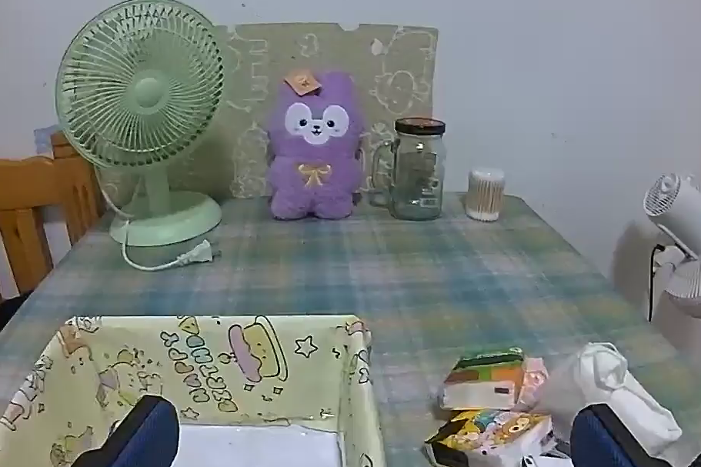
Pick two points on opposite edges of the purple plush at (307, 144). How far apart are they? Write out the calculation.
True size ≈ 12.7 cm
Edge pixels: (270, 144), (358, 146)
Apparent size = √((358 − 270)² + (146 − 144)²) = 88 px
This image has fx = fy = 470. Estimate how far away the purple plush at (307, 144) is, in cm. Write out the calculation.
Depth = focal length × true size ÷ apparent size = 470 × 12.7 ÷ 88 = 67.8 cm
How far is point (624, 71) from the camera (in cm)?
73.3
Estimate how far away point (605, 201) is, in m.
0.851
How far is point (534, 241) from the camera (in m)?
0.635
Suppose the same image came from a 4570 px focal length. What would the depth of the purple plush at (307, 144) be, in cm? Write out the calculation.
Depth = focal length × true size ÷ apparent size = 4570 × 12.7 ÷ 88 = 659.5 cm
